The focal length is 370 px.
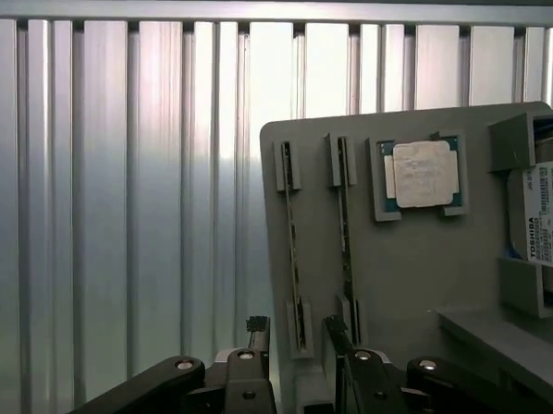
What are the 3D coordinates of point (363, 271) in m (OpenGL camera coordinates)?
(0.061, -0.045, -0.255)

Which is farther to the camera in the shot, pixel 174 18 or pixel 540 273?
pixel 174 18

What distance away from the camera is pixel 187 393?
94mm

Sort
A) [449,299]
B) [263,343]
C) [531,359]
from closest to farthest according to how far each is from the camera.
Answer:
[263,343]
[531,359]
[449,299]

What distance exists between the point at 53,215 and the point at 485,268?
0.314 m

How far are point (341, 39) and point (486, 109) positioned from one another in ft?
0.376

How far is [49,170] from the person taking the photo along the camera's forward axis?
0.262m

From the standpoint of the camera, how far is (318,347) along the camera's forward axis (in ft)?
0.822

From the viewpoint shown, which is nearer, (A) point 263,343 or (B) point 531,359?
(A) point 263,343

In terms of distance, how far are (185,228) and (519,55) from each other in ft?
0.902

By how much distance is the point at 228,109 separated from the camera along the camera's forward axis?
263mm

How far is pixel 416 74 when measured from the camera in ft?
0.866

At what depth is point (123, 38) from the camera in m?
0.263

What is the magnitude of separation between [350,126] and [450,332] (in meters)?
0.163

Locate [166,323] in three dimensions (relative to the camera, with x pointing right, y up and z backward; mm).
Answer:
(-80, -85, -262)

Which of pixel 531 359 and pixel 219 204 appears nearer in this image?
pixel 531 359

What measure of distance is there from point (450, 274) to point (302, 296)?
0.106 m

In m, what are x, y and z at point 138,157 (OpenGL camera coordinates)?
(-0.100, 0.036, -0.263)

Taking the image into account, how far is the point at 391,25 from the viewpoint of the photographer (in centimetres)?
26.4

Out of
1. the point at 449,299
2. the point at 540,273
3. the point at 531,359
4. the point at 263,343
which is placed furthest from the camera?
the point at 449,299

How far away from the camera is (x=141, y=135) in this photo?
0.863 ft

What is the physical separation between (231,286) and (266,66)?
161mm

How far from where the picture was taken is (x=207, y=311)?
0.860ft
